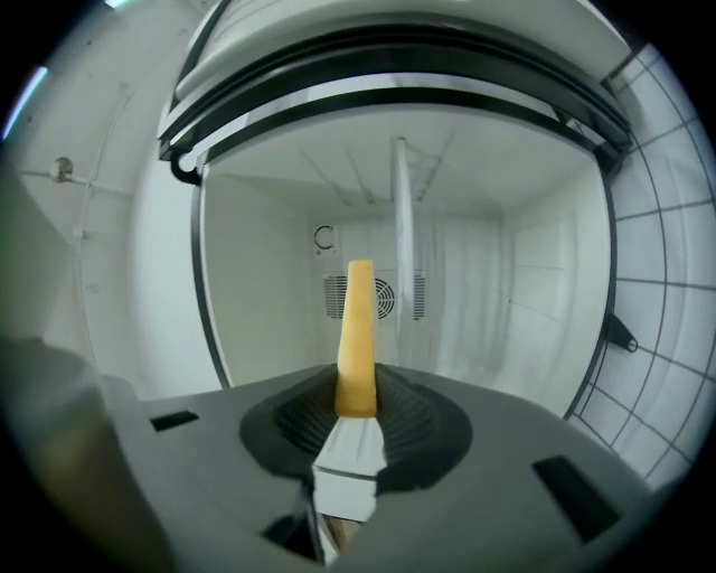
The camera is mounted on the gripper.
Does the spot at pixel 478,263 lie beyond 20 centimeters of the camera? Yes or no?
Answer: yes
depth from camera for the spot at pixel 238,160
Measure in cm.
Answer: 11.6 centimeters
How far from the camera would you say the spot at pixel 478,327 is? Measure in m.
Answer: 0.273 meters
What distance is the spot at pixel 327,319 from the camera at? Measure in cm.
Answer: 32.4 centimeters
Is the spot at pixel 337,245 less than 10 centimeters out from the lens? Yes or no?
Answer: no
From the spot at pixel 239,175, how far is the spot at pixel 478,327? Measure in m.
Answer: 0.422 meters
